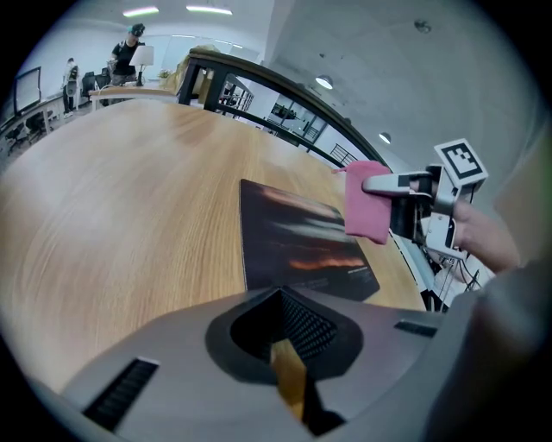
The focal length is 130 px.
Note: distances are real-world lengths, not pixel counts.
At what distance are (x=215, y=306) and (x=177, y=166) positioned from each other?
17.8 centimetres

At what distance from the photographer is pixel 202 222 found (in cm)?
11.9

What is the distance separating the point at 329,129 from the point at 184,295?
755.9 centimetres

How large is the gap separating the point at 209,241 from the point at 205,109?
2.376 ft

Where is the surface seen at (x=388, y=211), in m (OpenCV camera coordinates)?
(0.173, -0.016, 0.163)

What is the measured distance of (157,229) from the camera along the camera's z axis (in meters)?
0.090

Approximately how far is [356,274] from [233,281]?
0.611 ft

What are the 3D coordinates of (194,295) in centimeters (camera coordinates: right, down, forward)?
(-6.0, 5.5, 7.9)

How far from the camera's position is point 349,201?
0.635 feet

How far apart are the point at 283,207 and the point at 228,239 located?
0.339 ft

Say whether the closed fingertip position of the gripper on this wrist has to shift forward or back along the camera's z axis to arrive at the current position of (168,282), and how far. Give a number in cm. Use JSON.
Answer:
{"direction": "back", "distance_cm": 3.6}

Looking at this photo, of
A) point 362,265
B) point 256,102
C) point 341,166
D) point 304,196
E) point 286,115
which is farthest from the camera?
point 286,115

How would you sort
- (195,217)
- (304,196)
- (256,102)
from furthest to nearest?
(256,102) → (304,196) → (195,217)

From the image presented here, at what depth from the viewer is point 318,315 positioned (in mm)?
64

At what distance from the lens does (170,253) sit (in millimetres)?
86

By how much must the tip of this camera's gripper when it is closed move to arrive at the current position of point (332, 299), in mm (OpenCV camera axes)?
(33, 3, -29)

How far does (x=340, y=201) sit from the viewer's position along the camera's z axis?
1.166ft

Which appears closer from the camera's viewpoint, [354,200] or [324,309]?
[324,309]

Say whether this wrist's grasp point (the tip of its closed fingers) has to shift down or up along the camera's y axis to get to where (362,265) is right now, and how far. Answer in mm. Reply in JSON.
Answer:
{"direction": "down", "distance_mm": 27}

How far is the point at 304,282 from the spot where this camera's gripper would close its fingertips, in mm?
34

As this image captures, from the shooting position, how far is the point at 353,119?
4376 millimetres

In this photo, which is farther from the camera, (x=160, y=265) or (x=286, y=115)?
(x=286, y=115)

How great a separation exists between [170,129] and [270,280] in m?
0.338

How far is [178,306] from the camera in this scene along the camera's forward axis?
0.068 m

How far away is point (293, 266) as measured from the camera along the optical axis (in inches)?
5.46

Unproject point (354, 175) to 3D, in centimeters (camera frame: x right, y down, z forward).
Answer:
(13.4, -7.9, 19.8)

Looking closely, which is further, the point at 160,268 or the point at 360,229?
the point at 360,229
